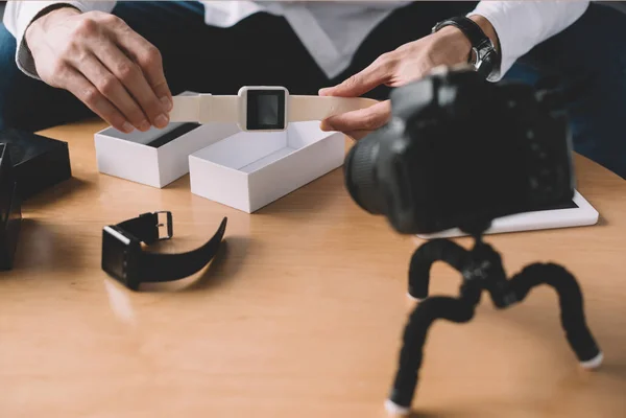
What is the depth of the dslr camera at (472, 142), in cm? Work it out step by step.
Endpoints: (345, 158), (572, 157)
Real size ≈ 15.0 cm
Size in the image = √((572 - 345)² + (158 - 157)²) = 227 px
Focal length ≈ 730 px
Distance = focal length · real size / size in the image = 730 · 15.0 / 227 = 48.2 cm
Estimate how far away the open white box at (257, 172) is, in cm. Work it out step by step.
Endpoints: (200, 196), (338, 133)
Real size ≈ 18.6 cm
Size in the image = √((338 - 200)² + (196 - 133)²) = 152 px
Distance = focal length · real size / size in the image = 730 · 18.6 / 152 = 89.3 cm
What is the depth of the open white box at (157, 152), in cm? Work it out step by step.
Endpoints: (94, 141), (238, 131)
Real size ≈ 18.0 cm
Size in the image = √((238 - 94)² + (141 - 131)²) = 144 px
Distance = focal length · real size / size in the image = 730 · 18.0 / 144 = 91.2 cm
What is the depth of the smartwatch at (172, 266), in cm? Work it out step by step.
Endpoints: (101, 259), (225, 230)
Real size ≈ 12.4 cm
Size in the image = √((225 - 101)² + (259 - 230)²) = 127 px
Distance = focal length · real size / size in the image = 730 · 12.4 / 127 = 71.3 cm
